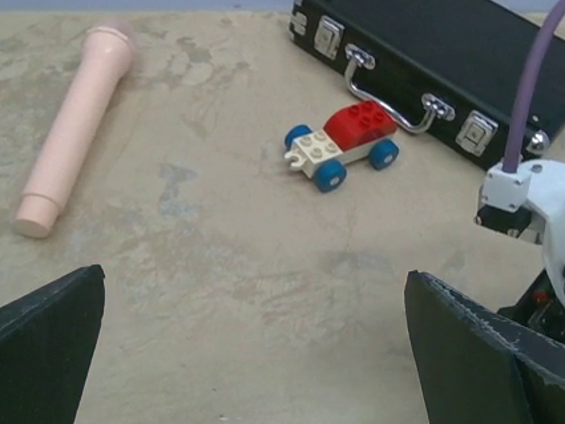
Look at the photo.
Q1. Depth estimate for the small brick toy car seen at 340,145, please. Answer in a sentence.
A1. The distance from the camera to the small brick toy car seen at 340,145 is 449 millimeters.

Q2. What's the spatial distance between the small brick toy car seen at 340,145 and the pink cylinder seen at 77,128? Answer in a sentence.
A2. The distance from the small brick toy car seen at 340,145 to the pink cylinder seen at 77,128 is 217 millimeters.

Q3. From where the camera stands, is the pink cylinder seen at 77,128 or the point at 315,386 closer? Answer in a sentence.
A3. In this photo, of the pink cylinder seen at 77,128 and the point at 315,386, the one closer to the camera is the point at 315,386.

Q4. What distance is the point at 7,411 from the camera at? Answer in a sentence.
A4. The point at 7,411 appears at a camera distance of 96 millimeters.

